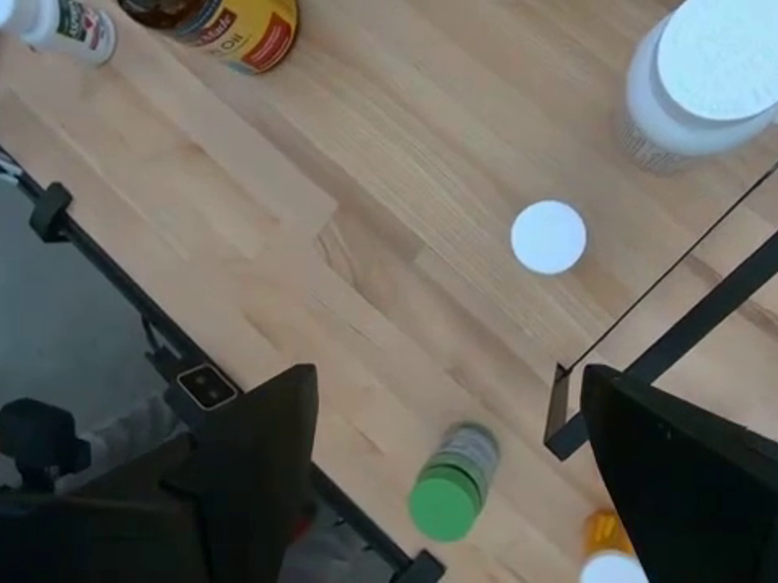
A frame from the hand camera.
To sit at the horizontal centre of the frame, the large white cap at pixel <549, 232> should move left.
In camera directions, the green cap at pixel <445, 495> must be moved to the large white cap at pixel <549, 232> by 4.9 centimetres right, 16.2 centimetres up and 6.5 centimetres back.
